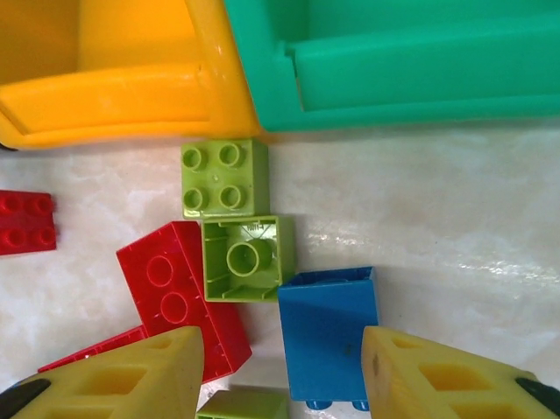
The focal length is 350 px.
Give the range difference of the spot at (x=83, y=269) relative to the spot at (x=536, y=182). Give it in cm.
5.7
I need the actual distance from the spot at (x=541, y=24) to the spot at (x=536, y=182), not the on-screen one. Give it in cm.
5.9
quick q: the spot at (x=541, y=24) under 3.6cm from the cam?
no
